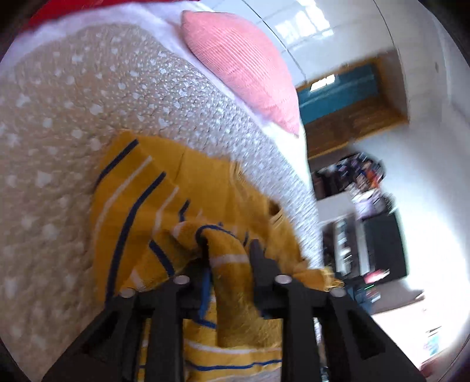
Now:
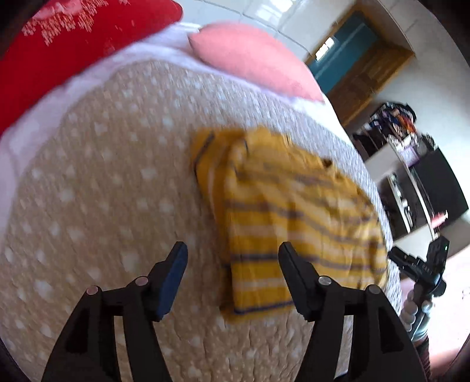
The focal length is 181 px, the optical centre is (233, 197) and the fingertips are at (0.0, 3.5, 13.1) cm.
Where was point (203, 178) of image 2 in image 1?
[100, 201]
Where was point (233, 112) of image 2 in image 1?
[185, 116]
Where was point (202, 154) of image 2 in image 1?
[116, 164]
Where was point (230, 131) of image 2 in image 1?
[166, 138]
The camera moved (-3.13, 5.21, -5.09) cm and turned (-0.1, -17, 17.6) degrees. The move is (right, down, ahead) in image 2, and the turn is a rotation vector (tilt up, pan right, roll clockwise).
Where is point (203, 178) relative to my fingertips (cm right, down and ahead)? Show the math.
In image 1: (100, 201)
Lens distortion: too large to triangulate
Depth ≈ 19.4 cm
Right of the camera = (x - centre x) × depth / focal length = (203 - 233) × 19.4 / 181 = -3.2 cm
Down from the camera = (y - centre y) × depth / focal length = (178 - 197) × 19.4 / 181 = -2.0 cm
From the fingertips = (right, down, depth) - fingertips = (-3.2, -2.0, 19.4) - (0.0, 3.5, 13.1) = (-3.2, -5.5, 6.3) cm
Between the fingers? no
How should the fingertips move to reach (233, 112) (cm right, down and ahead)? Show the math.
In image 1: (185, 116)
Lens distortion: too large to triangulate
Depth ≈ 30.7 cm
Right of the camera ≈ 0.1 cm
Down from the camera ≈ -15.5 cm
From the fingertips = (right, down, depth) - fingertips = (0.1, -15.5, 30.7) - (0.0, 3.5, 13.1) = (0.1, -19.0, 17.6) cm
Between the fingers? no
